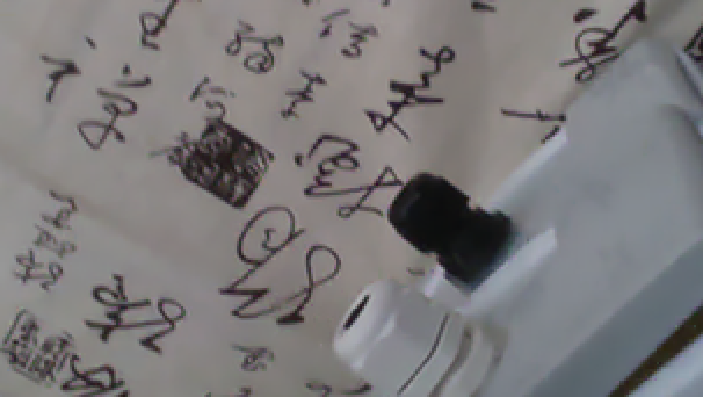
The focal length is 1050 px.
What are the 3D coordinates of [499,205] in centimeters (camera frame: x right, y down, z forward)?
(5.2, 0.2, 36.5)

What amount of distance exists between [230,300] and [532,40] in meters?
0.17

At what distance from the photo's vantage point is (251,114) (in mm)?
410

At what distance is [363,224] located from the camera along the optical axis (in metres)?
0.42

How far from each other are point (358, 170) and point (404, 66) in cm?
4.7

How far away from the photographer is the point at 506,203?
35.9 cm

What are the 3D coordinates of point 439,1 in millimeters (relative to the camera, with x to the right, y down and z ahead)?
(32, -72, 382)

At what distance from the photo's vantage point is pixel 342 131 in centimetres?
40.8

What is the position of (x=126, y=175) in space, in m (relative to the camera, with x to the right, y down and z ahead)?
(-0.091, -0.009, 0.427)

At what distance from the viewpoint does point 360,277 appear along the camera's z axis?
432 mm

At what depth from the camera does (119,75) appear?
16.20 inches

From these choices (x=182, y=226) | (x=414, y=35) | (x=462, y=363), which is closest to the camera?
(x=462, y=363)

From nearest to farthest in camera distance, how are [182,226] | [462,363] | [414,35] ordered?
[462,363]
[414,35]
[182,226]

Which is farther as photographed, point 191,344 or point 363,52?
point 191,344

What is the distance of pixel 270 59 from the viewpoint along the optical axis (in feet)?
1.32

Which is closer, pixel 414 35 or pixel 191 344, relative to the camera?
pixel 414 35

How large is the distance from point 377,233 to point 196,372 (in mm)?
106

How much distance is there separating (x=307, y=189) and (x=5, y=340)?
15.6cm

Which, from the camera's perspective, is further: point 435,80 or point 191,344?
point 191,344

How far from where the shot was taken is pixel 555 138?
1.247 feet

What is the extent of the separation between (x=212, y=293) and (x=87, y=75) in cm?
10.4

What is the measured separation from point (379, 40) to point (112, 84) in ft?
0.35

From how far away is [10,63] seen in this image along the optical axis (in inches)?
16.33
